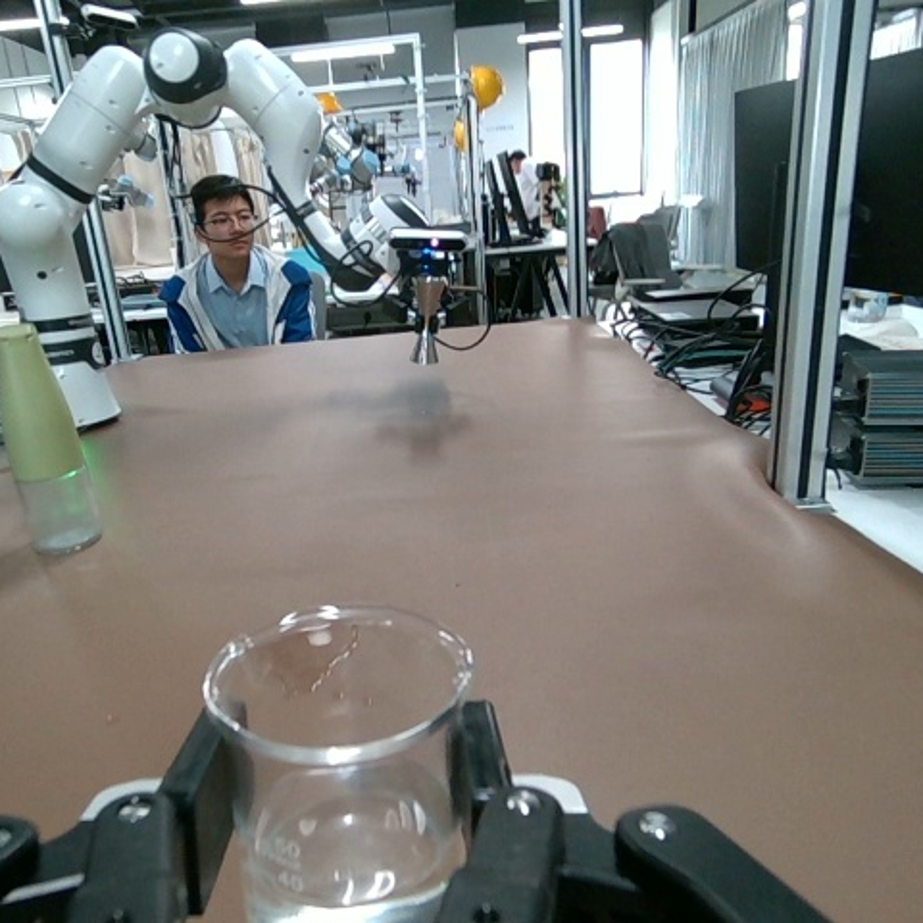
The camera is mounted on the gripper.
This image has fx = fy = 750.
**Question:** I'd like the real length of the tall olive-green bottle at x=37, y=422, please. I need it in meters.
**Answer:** Approx. 0.240m

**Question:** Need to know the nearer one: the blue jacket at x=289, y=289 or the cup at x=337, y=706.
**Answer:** The cup

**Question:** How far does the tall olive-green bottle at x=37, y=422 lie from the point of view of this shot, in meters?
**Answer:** Approx. 0.740m

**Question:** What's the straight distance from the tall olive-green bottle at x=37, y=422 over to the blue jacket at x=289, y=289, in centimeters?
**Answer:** Approx. 166.5cm

